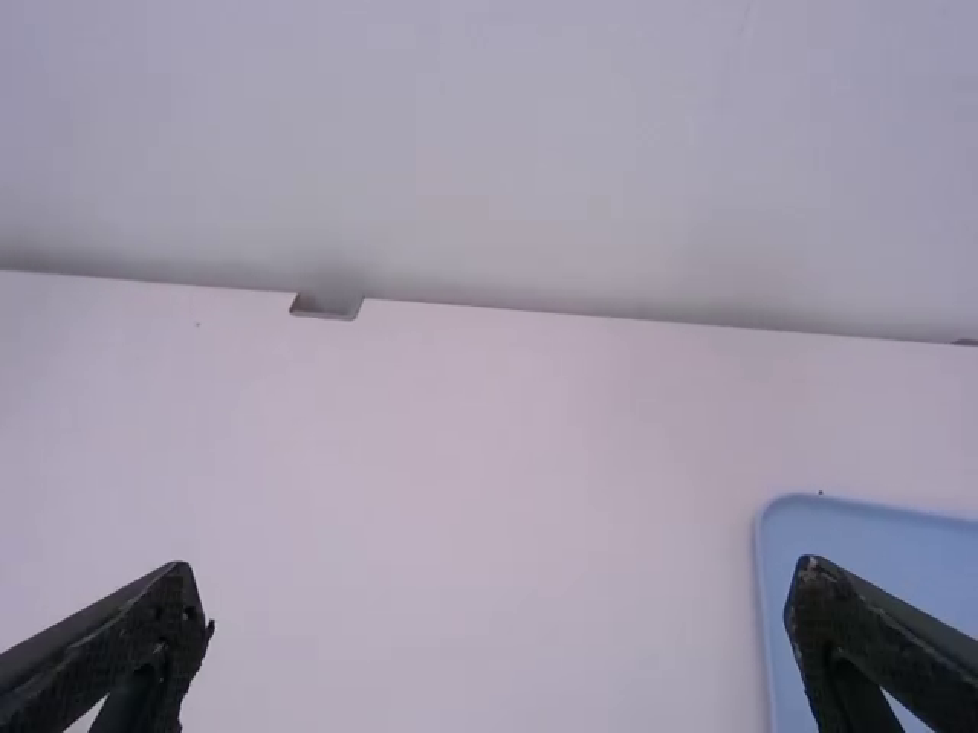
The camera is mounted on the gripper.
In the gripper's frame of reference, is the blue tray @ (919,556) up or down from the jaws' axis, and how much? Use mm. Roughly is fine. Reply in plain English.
Move the gripper 198 mm down.
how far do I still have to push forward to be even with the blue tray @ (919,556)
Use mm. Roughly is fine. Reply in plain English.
Estimated 221 mm.
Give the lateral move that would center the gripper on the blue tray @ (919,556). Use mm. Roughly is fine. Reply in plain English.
About 272 mm to the right, I think.
